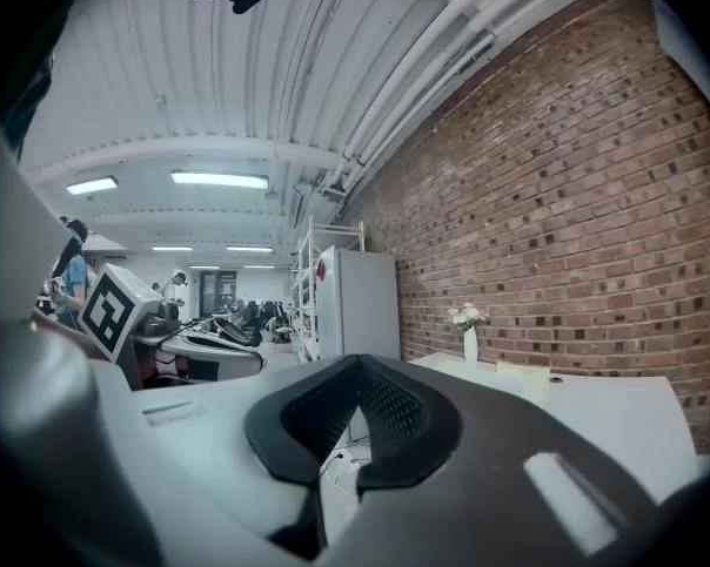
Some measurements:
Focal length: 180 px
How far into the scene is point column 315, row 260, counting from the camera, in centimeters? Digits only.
175.4

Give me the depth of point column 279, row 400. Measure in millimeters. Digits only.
55

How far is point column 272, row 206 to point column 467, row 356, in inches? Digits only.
140.5

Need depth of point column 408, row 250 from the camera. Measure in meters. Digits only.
1.391

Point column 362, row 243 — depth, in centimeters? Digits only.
194.1

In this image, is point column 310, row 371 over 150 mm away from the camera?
no

